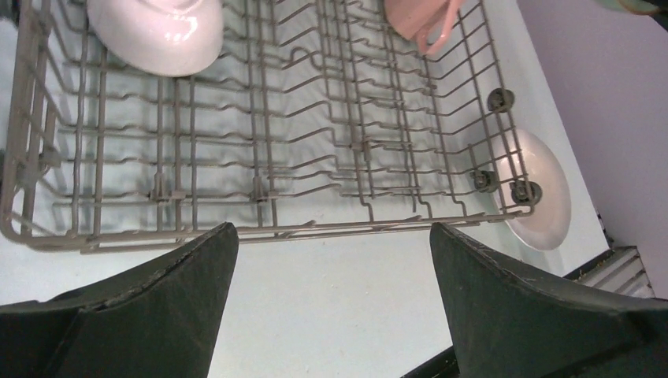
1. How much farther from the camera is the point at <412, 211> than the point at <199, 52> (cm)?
11.1 centimetres
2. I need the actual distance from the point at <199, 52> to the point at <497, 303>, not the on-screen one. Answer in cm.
31.1 centimetres
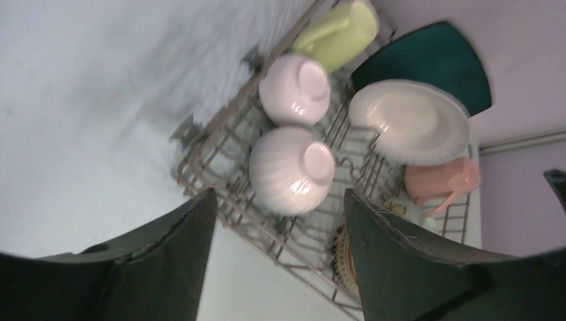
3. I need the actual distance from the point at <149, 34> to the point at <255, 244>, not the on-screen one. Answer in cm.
27.7 centimetres
